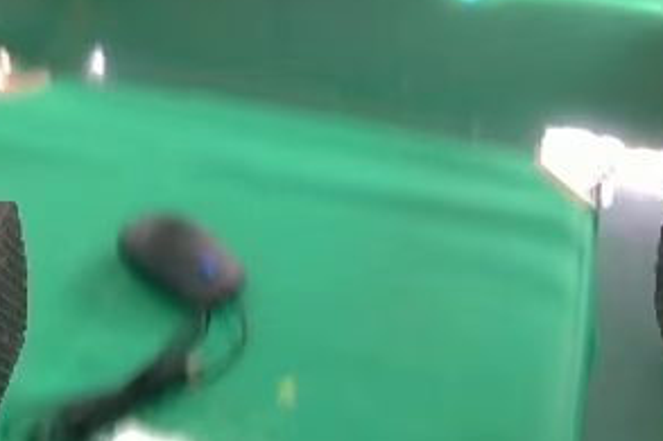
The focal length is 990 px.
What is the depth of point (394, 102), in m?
2.454
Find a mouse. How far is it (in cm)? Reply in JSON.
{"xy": [177, 256], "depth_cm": 70.6}
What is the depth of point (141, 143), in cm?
87.8
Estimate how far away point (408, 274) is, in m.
0.740
